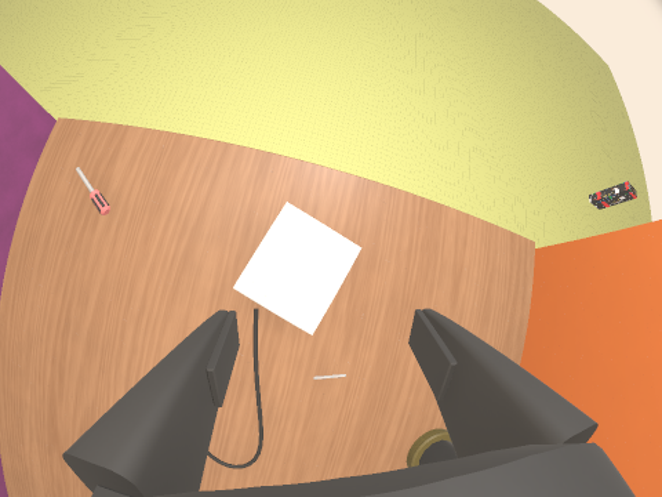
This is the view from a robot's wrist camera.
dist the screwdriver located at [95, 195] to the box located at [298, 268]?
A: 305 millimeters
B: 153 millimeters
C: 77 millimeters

A

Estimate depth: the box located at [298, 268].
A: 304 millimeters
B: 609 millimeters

A

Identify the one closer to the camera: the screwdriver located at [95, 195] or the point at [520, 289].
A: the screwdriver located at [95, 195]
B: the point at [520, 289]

A

